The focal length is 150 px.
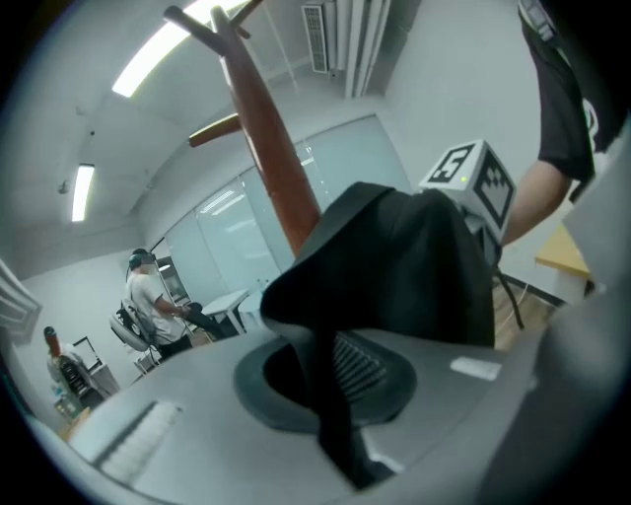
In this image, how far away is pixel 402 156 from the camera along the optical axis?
70.05 inches

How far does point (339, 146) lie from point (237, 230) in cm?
198.1

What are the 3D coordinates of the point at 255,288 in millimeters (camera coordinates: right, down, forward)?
(-1009, 624, 2305)

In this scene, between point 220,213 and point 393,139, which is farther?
point 220,213

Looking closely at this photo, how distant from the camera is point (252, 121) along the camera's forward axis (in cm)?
9.4

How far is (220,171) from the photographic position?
2000 mm

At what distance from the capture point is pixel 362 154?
1838 millimetres

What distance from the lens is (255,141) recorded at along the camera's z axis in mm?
99

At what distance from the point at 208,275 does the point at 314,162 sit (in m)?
2.631

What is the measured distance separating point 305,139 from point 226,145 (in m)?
1.321

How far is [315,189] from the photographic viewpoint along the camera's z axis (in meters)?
1.976

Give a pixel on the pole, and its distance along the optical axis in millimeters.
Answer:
(272, 148), 98 millimeters

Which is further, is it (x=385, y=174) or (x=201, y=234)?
(x=201, y=234)

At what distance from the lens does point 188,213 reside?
219.5 cm

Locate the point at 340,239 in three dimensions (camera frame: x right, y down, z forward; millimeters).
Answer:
(16, -8, 99)

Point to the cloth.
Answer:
[394, 265]

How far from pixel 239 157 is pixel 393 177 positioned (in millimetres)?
2345

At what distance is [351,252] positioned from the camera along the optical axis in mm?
99
